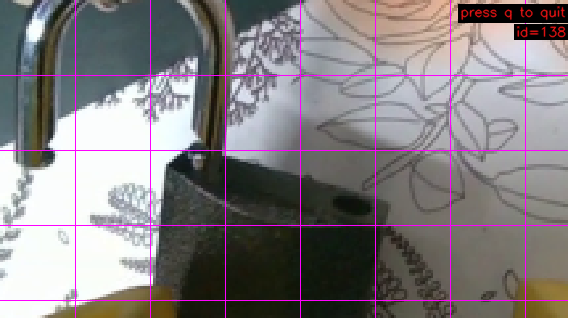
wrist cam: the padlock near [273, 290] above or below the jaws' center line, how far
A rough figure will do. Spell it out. One centimetre up
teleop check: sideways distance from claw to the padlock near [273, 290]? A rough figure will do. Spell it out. One centimetre to the left
